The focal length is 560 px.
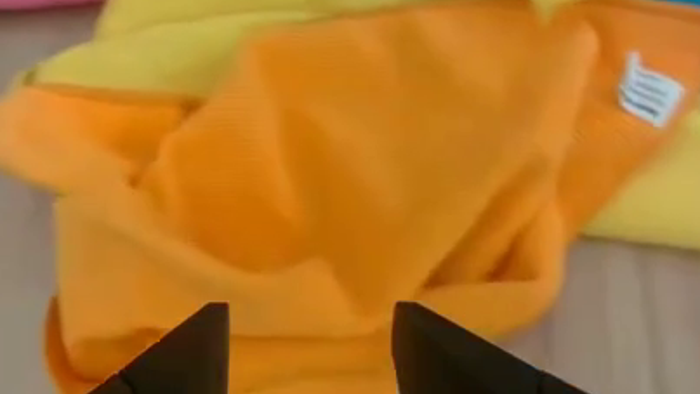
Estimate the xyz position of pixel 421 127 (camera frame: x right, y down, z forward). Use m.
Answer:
(0.027, -0.027, 0.227)

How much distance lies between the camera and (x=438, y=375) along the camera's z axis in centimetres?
8.7

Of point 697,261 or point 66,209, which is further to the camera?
point 697,261

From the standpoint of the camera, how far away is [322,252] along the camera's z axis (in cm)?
21.6

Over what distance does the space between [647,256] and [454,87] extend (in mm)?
108

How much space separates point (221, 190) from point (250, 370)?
69 mm

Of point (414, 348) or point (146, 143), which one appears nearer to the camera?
point (414, 348)

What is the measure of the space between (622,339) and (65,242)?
0.225 metres

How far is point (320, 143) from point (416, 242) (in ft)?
0.181

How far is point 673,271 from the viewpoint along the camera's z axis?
0.250m

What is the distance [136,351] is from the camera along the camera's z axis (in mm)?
207

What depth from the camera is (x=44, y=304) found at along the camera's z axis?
23.5 cm

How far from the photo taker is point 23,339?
23.0cm

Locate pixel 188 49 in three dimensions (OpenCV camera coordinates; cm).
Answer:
(-7.0, -6.4, 23.9)

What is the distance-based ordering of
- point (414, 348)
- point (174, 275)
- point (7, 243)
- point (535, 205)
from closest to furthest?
point (414, 348) → point (174, 275) → point (535, 205) → point (7, 243)

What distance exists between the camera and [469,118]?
0.737 ft

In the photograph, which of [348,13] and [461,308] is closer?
[461,308]

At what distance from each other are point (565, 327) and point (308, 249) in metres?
0.111

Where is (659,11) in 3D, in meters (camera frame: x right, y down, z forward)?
(0.115, -0.070, 0.235)

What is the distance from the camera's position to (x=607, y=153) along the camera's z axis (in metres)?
0.224

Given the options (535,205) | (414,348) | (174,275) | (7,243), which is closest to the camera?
(414,348)

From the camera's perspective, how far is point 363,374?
211 millimetres

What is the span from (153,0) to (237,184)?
10.1 cm
